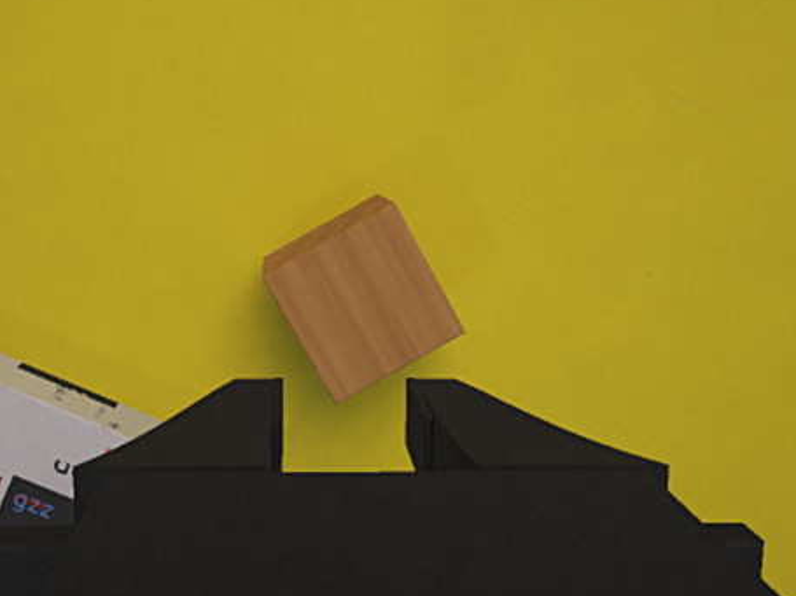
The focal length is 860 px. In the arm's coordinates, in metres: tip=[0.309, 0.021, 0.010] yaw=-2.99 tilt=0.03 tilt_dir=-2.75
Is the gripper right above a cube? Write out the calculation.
Cube: at (361, 298)
Going straight down, the gripper lands at: (317, 312)
Error right in the image ≈ 0.014 m
Error up in the image ≈ 0.004 m
Image right, in the arm's axes = (cos(yaw), sin(yaw)) = (cos(-2.99), sin(-2.99)) = (-0.989, -0.151)
Image up, in the arm's axes = (-sin(yaw), cos(yaw)) = (0.151, -0.989)
Move = error right · image right + error up · image up = 0.014 · (-0.989, -0.151) + 0.004 · (0.151, -0.989) = (-0.013, -0.006) m
Target = tip + move = (0.309, 0.021) + (-0.013, -0.006) = (0.296, 0.015) m
Distance to move = √((-0.013)² + (-0.006)²) = 0.014 m
Lined up (within 0.02 m)? 0.014 < 0.02, so yes
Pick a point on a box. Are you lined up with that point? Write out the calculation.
Box: at (2, 443)
Going straight down, the gripper lands at: (317, 312)
Error right in the image ≈ -0.103 m
Error up in the image ≈ -0.048 m
Image right, in the arm's axes = (cos(yaw), sin(yaw)) = (cos(-2.99), sin(-2.99)) = (-0.989, -0.151)
Image up, in the arm's axes = (-sin(yaw), cos(yaw)) = (0.151, -0.989)
Move = error right · image right + error up · image up = -0.103 · (-0.989, -0.151) + (-0.048) · (0.151, -0.989) = (0.095, 0.063) m
Target = tip + move = (0.309, 0.021) + (0.095, 0.063) = (0.404, 0.084) m
Distance to move = √(0.095² + 0.063²) = 0.114 m
Lined up (within 0.02 m)? 0.114 ≥ 0.02, so no
